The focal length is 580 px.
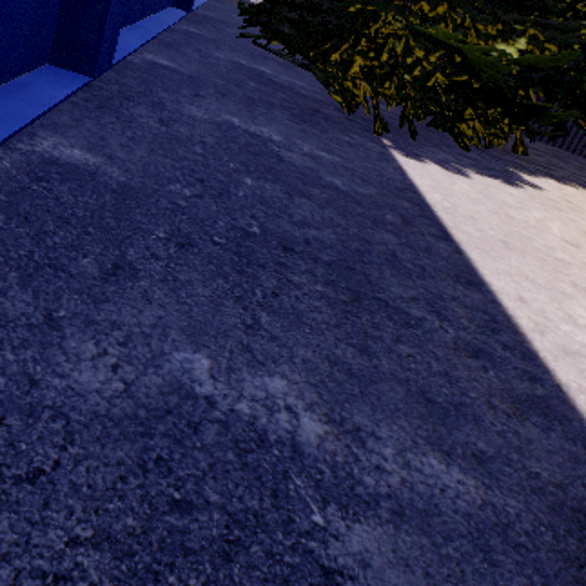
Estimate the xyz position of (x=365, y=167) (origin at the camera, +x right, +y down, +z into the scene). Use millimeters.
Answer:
(862, -1544, 6960)

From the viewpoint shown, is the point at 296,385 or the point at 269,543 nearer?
the point at 269,543

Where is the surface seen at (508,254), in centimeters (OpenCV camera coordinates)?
(211, -42, 595)

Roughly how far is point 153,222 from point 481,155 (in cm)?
833

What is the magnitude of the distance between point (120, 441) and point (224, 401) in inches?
20.8

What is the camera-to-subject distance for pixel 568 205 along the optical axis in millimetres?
9198

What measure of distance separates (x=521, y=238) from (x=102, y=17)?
519 cm

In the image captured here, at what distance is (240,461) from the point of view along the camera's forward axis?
2396 millimetres

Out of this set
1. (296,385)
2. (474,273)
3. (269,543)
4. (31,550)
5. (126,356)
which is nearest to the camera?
(31,550)

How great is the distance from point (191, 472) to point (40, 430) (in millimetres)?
570

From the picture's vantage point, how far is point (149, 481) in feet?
7.07

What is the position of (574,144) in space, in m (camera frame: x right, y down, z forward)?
(7.38, -4.02, 15.55)

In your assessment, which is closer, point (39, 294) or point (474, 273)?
point (39, 294)

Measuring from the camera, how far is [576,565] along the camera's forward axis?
8.72 ft

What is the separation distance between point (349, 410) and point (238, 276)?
1.12 meters

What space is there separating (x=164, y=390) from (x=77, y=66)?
4.84 metres

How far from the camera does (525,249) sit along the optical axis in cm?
632

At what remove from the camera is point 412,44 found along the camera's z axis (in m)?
7.99

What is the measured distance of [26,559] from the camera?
1772 millimetres

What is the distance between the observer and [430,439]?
2979 millimetres

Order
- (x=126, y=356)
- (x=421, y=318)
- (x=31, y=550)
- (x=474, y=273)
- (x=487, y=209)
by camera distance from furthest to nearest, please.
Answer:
(x=487, y=209) > (x=474, y=273) > (x=421, y=318) > (x=126, y=356) > (x=31, y=550)

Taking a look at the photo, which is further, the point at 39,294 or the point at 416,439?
the point at 416,439

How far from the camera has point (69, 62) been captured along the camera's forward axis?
233 inches
